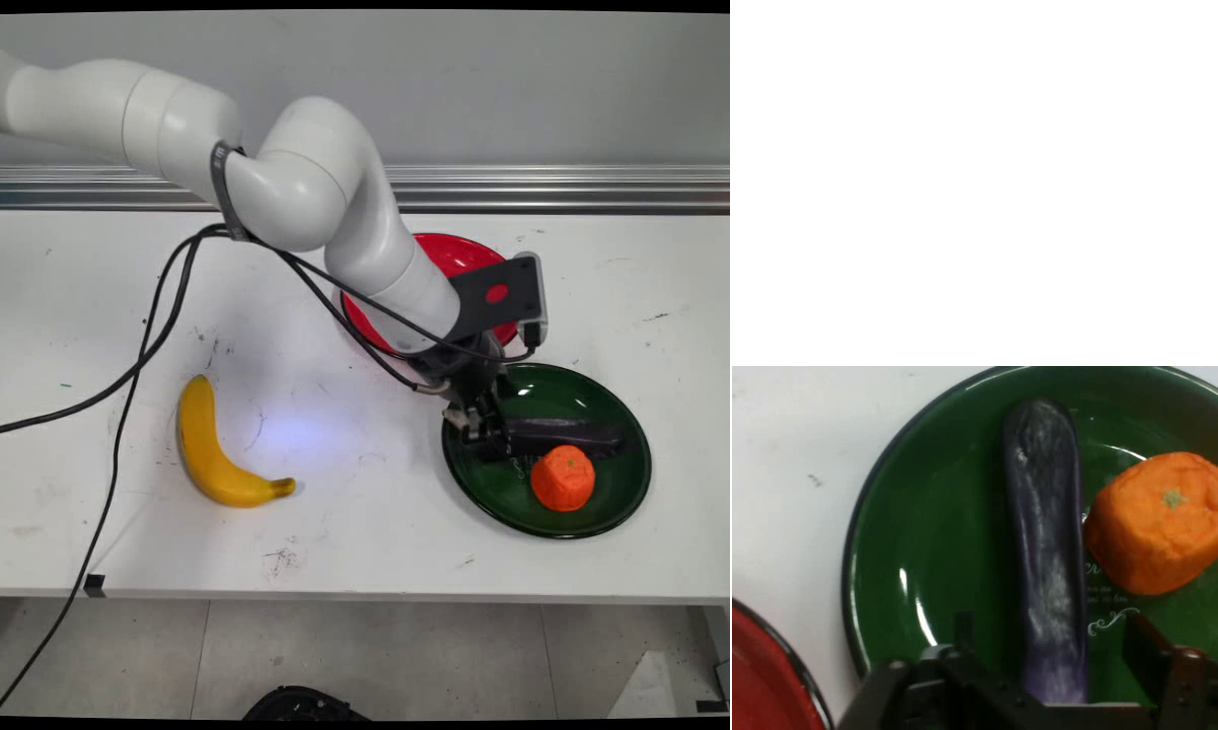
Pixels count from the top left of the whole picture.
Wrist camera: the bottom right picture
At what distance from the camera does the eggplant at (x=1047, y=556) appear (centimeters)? 21.5 centimeters
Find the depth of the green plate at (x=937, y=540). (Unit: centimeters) 24.7 centimeters
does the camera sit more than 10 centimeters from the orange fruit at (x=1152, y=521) yes
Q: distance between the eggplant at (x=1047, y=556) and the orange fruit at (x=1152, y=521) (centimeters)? 4.8 centimeters
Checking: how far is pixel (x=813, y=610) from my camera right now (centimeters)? 24.6 centimeters
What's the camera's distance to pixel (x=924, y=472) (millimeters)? 246 millimeters
